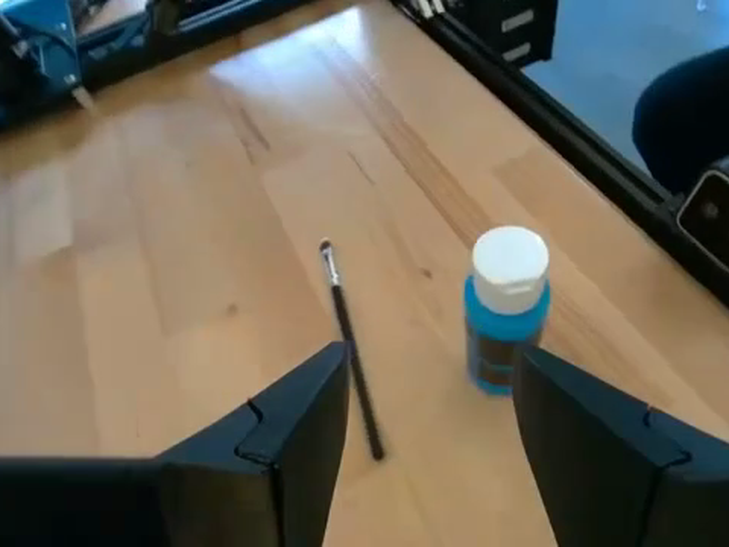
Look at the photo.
Question: The gripper should point straight at the white cap. How far must it move in each in-plane direction?
[a] 34 mm to the right, 3 mm up [b] 34 mm to the left, 3 mm up
Answer: a

Question: Are the gripper fingertips closer than 40 mm to the blue paint bottle?
[a] Yes [b] No
Answer: b

Question: Measured only along the gripper's pointing direction, how far away from the fingertips is the white cap?
[a] 71 mm [b] 39 mm
Answer: a

